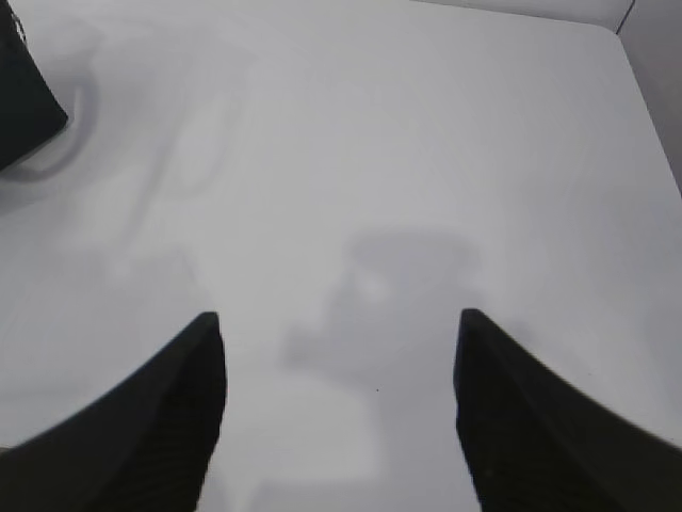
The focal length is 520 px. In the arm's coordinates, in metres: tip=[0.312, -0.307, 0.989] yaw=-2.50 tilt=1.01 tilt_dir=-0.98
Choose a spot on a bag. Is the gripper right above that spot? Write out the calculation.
Bag: pixel (22, 101)
Where the gripper would land: (305, 492)
Gap right in the picture ~ -0.231 m
Gap up in the picture ~ 0.284 m
Picture right, in the arm's axes = (cos(yaw), sin(yaw)) = (cos(-2.50), sin(-2.50)) = (-0.801, -0.598)
Picture up, in the arm's axes = (-sin(yaw), cos(yaw)) = (0.598, -0.801)
Move = gap right * picture right + gap up * picture up = -0.231 * (-0.801, -0.598) + 0.284 * (0.598, -0.801) = (0.355, -0.089) m
Goal = tip + move = (0.312, -0.307) + (0.355, -0.089) = (0.667, -0.396) m
Length of the move = sqrt(0.355**2 + (-0.089)**2) = 0.366 m
Lined up (within 0.02 m)? 0.366 >= 0.02, so no
